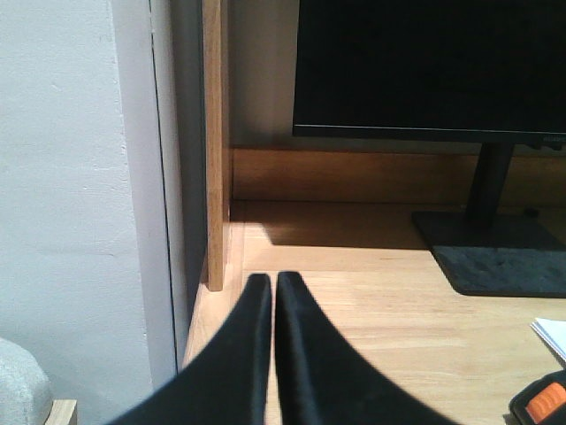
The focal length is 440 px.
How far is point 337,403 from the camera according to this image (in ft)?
0.21

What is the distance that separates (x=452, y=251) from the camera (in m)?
0.54

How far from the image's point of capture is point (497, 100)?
43.6cm

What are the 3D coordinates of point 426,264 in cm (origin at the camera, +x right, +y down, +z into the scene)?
(18.5, 8.2, 52.3)

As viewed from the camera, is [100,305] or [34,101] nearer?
[34,101]

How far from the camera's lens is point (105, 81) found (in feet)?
1.18

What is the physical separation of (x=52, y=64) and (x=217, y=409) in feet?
1.18

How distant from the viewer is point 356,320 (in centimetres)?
42.8

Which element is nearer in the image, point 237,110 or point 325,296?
point 325,296

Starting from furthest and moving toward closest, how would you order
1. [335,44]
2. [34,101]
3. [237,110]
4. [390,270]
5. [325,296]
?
[237,110], [390,270], [325,296], [335,44], [34,101]

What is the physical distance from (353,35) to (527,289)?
322 mm

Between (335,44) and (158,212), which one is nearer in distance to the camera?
(335,44)

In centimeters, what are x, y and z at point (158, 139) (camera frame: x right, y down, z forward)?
(-11.9, -5.9, 47.5)

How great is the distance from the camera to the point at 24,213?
0.41 meters

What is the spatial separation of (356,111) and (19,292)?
38.1 centimetres

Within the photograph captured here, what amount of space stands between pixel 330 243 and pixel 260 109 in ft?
0.74

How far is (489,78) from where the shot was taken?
1.404 ft

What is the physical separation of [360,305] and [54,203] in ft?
1.01

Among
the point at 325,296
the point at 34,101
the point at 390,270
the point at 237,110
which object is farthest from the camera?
the point at 237,110

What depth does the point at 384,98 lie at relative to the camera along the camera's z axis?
43.6cm

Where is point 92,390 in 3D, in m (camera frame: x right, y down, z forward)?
(-0.200, 0.222, 0.506)

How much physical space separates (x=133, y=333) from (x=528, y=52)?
1.584ft

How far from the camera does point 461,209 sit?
2.161ft
